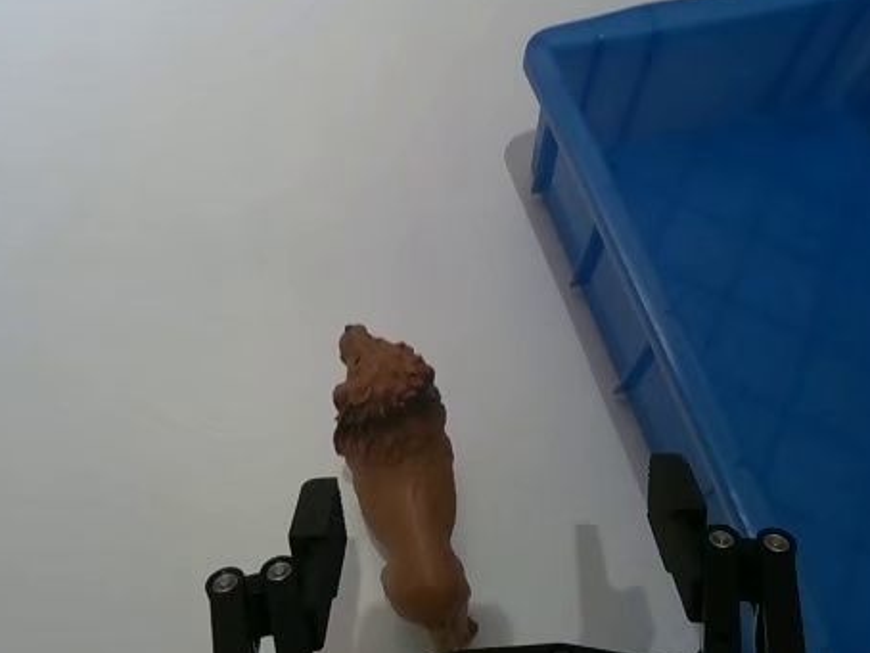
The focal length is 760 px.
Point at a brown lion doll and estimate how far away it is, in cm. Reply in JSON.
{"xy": [393, 441], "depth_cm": 20.3}
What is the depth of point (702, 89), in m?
0.307
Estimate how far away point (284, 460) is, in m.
0.259
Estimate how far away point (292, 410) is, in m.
0.267
